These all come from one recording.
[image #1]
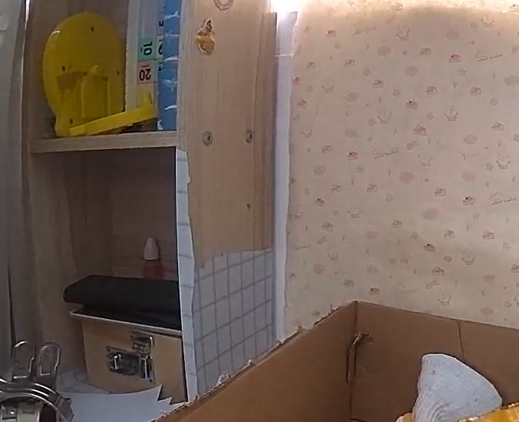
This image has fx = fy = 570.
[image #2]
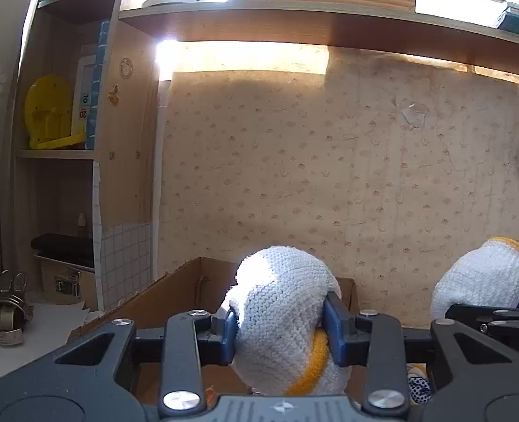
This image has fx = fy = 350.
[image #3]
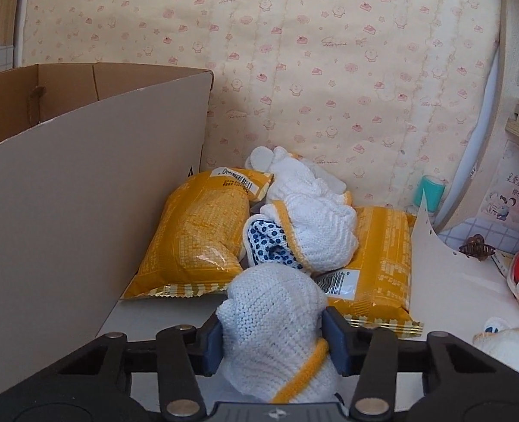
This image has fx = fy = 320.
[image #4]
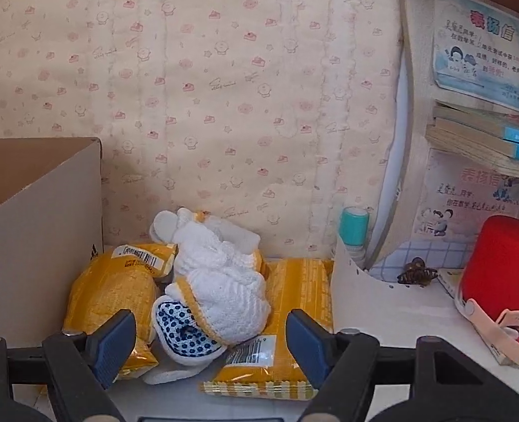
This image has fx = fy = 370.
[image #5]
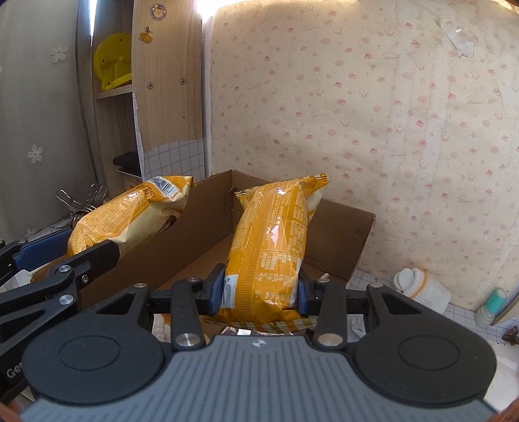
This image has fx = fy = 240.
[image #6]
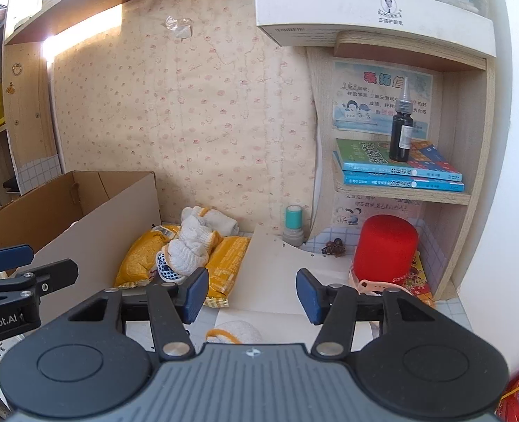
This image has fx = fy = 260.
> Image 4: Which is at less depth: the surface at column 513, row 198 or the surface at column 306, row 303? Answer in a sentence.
Of the surface at column 513, row 198 and the surface at column 306, row 303, the one in front from the camera's view is the surface at column 306, row 303.
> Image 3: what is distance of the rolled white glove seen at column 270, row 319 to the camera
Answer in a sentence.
The distance between the camera and the rolled white glove seen at column 270, row 319 comes out to 4.4 inches.
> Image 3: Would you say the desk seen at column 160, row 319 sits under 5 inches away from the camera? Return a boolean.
False
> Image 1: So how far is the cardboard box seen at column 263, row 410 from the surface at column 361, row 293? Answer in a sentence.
The vector from the cardboard box seen at column 263, row 410 to the surface at column 361, row 293 has a length of 7.6 inches.
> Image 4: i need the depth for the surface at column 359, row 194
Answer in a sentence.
The distance between the lens and the surface at column 359, row 194 is 13.8 inches.
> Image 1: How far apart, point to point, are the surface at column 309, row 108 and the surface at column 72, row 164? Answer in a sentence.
The real-world distance between the surface at column 309, row 108 and the surface at column 72, row 164 is approximately 9.9 inches.
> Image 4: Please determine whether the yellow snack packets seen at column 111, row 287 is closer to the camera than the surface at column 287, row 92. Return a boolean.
True
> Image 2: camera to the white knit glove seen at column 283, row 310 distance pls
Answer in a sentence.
Measured from the camera, the white knit glove seen at column 283, row 310 is 4.5 inches away.
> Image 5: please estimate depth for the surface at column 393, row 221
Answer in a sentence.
In camera coordinates, the surface at column 393, row 221 has a depth of 11.3 inches.
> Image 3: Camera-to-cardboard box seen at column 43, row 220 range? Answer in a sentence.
The picture puts the cardboard box seen at column 43, row 220 at a depth of 3.9 inches.
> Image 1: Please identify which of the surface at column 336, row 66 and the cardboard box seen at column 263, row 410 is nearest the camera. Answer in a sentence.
Of the surface at column 336, row 66 and the cardboard box seen at column 263, row 410, the camera is closer to the cardboard box seen at column 263, row 410.
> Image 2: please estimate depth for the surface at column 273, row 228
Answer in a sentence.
The distance between the lens and the surface at column 273, row 228 is 19.4 inches.
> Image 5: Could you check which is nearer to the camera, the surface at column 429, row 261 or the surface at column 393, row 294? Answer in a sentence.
Between the surface at column 393, row 294 and the surface at column 429, row 261, the nearer to the camera turns out to be the surface at column 393, row 294.
